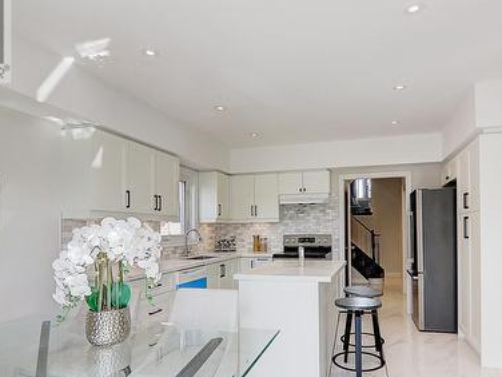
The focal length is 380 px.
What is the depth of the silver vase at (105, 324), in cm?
178.4
